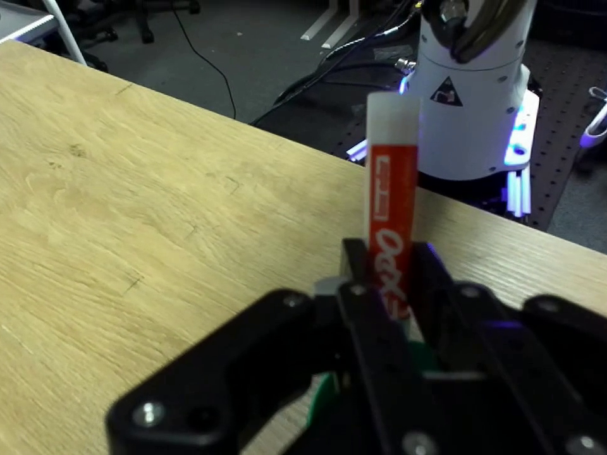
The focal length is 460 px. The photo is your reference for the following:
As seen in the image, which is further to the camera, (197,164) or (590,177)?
(590,177)

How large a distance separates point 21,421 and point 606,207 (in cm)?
63.4

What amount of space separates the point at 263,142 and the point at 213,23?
6.621 ft

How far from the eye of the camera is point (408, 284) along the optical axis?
16.4cm

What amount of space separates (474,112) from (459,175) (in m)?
0.09

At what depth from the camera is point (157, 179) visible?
17.23 inches

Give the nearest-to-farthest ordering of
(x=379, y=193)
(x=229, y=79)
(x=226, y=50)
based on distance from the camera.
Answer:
(x=379, y=193)
(x=229, y=79)
(x=226, y=50)

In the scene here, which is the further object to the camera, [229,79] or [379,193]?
[229,79]

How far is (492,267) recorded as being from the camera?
0.34m

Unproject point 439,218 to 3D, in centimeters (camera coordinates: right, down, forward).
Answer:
(10.8, -0.7, 36.9)

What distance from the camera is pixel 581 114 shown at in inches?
26.15

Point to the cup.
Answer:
[322, 399]

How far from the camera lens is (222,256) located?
370 mm

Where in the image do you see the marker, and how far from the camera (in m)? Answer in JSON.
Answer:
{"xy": [394, 190], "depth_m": 0.161}

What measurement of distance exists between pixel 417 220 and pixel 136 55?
2086 millimetres

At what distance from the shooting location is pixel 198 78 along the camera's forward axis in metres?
1.91

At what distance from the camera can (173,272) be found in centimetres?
36.7

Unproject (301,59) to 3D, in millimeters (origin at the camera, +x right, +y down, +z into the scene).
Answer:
(-10, -696, 1915)

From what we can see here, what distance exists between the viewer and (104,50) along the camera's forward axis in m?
2.19
